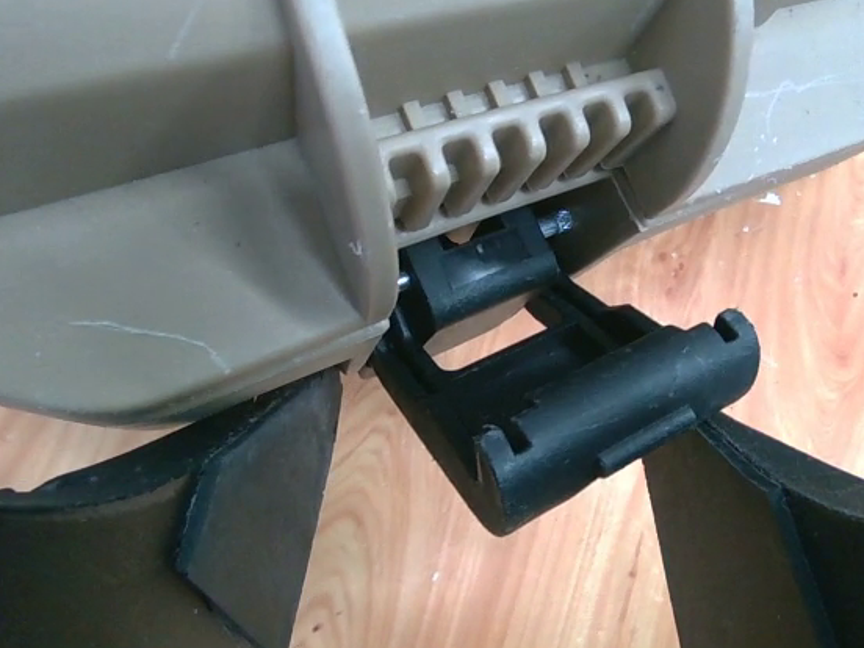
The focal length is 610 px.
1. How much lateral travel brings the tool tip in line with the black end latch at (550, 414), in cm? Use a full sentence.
In the left-right direction, the black end latch at (550, 414) is displaced from the claw by 1.0 cm to the right.
